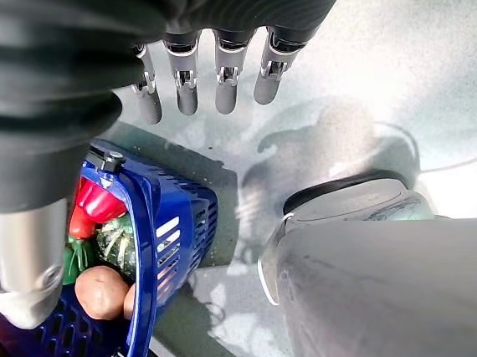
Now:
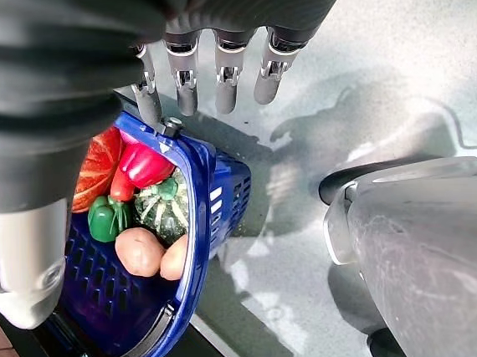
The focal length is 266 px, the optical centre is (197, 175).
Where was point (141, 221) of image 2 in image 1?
[105, 258]
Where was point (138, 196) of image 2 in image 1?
[100, 231]
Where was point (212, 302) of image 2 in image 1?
[188, 338]
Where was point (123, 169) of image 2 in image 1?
[80, 204]
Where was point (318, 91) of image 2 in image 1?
[274, 116]
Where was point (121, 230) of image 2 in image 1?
[82, 270]
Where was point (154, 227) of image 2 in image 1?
[117, 264]
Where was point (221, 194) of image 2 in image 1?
[178, 224]
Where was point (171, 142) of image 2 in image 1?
[111, 177]
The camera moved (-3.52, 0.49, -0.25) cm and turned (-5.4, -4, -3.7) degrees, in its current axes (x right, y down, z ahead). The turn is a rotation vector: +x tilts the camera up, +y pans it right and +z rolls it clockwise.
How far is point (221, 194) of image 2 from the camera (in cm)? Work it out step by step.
Same point in image 1: (178, 224)
Lens distortion: small
Without the rotation = (178, 224) rotated by (5.4, 4, 3.7) degrees = (194, 198)
Parallax in x = 194 - 221 = -27 px
Pixels from centre = 194 - 197 = -3 px
Depth = (focal length * move right - pixels from centre * move ahead) / parallax = (266 * (-3.52) - (-3) * (-0.25)) / (-27) = (-936.32 - 0.75) / (-27) = -937.07 / (-27) = 34.7 cm
